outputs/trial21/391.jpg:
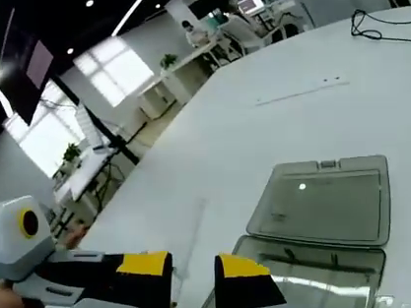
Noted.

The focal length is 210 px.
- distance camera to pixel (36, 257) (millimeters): 121
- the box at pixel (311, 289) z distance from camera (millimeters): 161
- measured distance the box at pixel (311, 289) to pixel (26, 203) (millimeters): 285
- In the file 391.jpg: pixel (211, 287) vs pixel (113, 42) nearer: pixel (211, 287)
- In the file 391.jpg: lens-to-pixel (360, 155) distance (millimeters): 236
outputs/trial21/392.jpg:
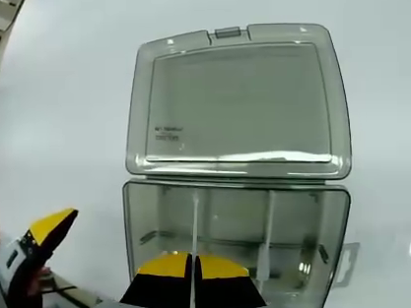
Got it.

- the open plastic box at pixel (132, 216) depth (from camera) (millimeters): 153
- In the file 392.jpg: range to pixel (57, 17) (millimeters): 268
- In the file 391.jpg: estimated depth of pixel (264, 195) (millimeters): 263
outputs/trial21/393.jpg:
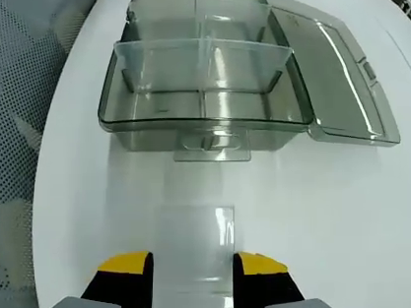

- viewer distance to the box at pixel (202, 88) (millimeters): 157
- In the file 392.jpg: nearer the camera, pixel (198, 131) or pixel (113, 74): pixel (198, 131)
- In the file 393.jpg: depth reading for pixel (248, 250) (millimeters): 122
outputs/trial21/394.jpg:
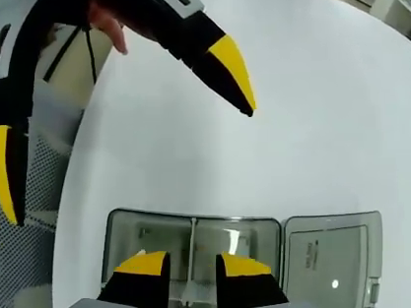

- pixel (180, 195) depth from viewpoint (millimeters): 177
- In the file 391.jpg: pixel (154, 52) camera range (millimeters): 5120
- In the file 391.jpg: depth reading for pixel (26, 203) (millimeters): 128
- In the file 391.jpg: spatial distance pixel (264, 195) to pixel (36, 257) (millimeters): 269
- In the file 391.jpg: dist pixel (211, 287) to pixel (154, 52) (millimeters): 5878
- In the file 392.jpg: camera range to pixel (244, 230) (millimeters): 166
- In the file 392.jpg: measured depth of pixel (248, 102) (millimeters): 144
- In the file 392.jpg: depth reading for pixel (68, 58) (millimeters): 242
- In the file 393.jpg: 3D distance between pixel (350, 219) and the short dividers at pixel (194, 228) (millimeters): 124
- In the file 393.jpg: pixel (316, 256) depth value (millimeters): 122
